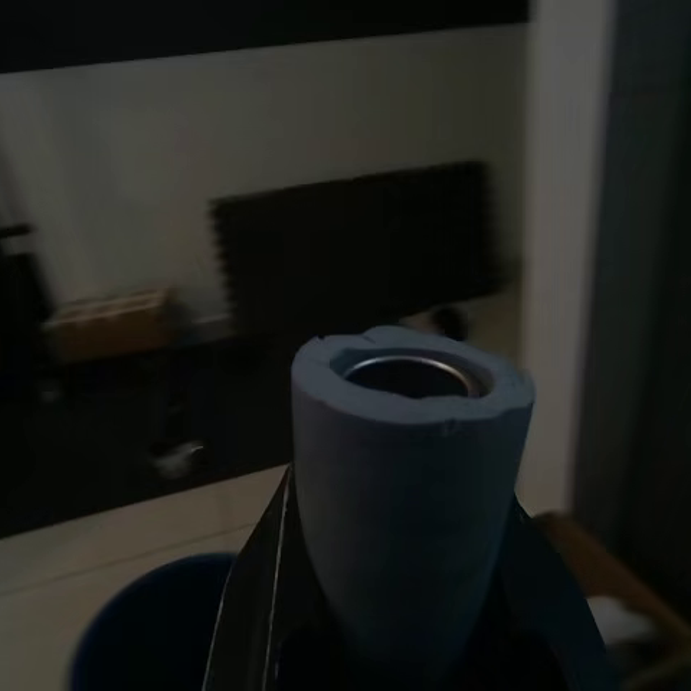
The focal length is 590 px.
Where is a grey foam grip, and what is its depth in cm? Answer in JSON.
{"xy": [405, 481], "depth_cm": 5.7}
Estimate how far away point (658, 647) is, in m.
0.75
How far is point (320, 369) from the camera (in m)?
0.06
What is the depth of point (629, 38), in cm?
64.7
